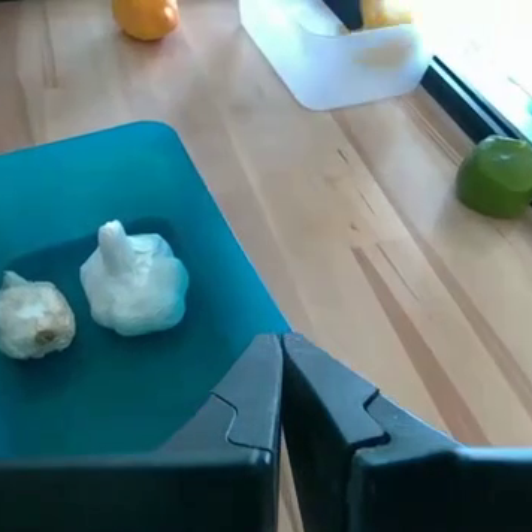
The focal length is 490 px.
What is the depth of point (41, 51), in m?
0.439
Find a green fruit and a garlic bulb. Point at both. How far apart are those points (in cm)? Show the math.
Green fruit: at (502, 172), depth ≈ 30.5 cm
Garlic bulb: at (33, 320), depth ≈ 22.6 cm
Gap in the image plane ≈ 27.7 cm
Depth gap = 30.5 − 22.6 = 7.9 cm
Straight-line distance = √(gap in the image plane² + depth gap²) = √(27.7² + 7.9²) = 28.8 cm
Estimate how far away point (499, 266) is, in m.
0.302
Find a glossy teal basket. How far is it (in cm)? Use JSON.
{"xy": [100, 398], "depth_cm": 24.1}
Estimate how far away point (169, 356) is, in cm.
25.6
